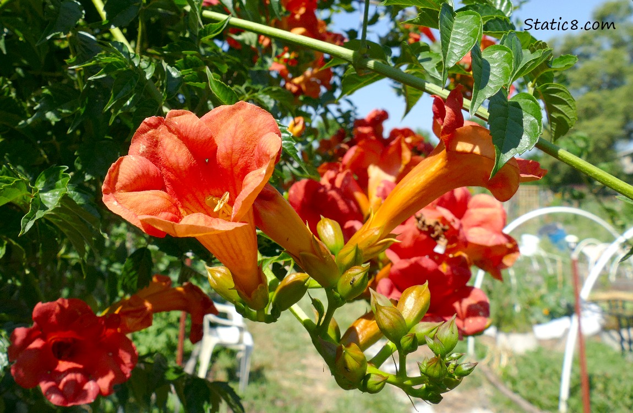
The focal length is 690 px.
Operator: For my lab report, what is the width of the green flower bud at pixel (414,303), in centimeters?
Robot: 1.0 cm.
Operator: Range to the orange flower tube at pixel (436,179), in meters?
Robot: 0.240 m.
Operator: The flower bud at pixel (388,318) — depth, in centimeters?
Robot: 22.3 cm.
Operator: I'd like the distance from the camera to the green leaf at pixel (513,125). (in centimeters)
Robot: 20.5 cm.
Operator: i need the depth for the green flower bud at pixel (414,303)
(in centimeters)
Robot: 23.3 cm.
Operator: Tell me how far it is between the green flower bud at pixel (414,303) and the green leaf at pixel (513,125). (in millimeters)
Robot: 68 mm.
